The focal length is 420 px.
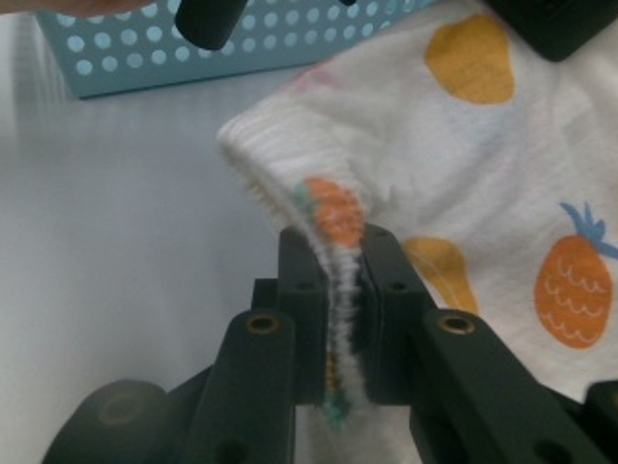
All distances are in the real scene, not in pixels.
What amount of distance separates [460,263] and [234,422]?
0.09 meters

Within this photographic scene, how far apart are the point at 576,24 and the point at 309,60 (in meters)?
0.22

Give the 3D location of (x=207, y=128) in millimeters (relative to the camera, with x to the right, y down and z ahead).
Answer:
(-64, -65, 262)

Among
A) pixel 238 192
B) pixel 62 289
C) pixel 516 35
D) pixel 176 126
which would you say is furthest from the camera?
pixel 176 126

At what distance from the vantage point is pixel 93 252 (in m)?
0.20

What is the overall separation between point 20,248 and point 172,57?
0.15 meters

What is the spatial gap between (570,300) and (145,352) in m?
0.16

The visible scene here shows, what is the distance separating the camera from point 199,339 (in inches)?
7.01

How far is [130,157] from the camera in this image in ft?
0.79

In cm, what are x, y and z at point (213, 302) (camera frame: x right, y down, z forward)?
(-4.3, 3.2, 18.9)

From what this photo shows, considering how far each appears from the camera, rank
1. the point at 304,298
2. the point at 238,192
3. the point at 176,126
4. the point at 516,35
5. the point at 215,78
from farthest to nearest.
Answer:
1. the point at 215,78
2. the point at 176,126
3. the point at 238,192
4. the point at 516,35
5. the point at 304,298

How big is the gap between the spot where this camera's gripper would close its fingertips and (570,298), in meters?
0.08

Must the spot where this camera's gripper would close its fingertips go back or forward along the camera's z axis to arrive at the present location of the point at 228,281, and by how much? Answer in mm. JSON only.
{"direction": "forward", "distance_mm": 84}

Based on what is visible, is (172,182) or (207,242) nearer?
(207,242)

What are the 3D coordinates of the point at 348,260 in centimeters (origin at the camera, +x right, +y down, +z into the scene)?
(0.8, 0.6, 8.9)

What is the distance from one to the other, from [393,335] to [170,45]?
251 mm

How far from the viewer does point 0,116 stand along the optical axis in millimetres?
255

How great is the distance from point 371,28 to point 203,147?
15.7cm

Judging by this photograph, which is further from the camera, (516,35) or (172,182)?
(172,182)

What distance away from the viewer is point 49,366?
166 mm

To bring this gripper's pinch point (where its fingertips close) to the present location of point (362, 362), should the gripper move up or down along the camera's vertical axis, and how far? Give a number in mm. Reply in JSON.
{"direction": "down", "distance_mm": 20}

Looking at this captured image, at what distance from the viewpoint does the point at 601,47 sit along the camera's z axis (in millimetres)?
124

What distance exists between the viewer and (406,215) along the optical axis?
0.12 meters

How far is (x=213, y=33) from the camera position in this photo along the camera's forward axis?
168 mm

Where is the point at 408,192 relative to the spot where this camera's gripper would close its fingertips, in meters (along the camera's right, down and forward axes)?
(0.022, -0.017, 0.004)

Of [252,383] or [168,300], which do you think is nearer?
[252,383]

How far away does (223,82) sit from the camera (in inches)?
11.59
